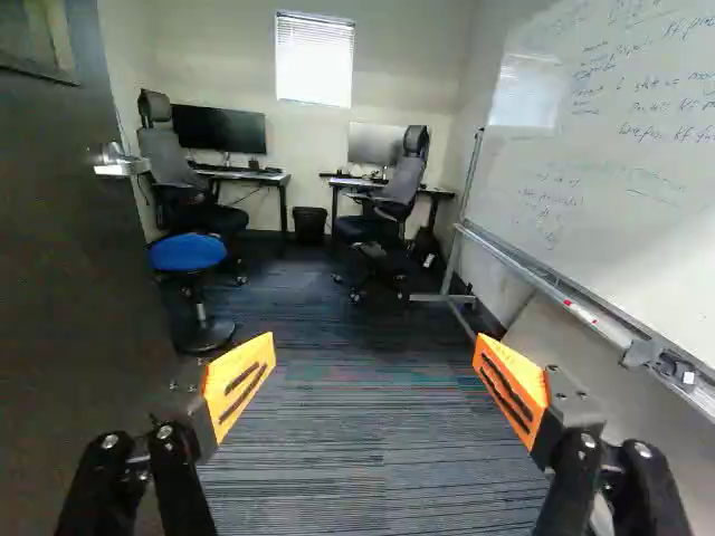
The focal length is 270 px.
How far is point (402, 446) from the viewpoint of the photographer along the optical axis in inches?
42.96

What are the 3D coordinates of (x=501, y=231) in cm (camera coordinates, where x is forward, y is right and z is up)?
(136.5, 68.6, 24.3)

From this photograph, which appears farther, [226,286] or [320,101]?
[320,101]

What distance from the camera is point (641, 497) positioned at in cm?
8.2

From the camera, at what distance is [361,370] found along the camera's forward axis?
144.1cm

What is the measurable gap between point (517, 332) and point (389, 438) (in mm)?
863

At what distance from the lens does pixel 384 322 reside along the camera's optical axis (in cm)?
184.4

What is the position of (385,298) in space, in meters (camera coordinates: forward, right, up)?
(2.130, 0.146, -0.158)

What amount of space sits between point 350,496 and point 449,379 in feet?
2.473

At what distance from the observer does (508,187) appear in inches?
51.62

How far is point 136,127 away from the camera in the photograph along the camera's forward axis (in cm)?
221.8

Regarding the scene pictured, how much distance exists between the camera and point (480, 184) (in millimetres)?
1573

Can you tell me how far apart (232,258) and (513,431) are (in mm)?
2414

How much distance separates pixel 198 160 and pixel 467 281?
294.8 cm

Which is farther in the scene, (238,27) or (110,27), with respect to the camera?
(238,27)

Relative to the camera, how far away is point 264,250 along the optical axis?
109.45 inches

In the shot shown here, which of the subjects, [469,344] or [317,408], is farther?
[469,344]
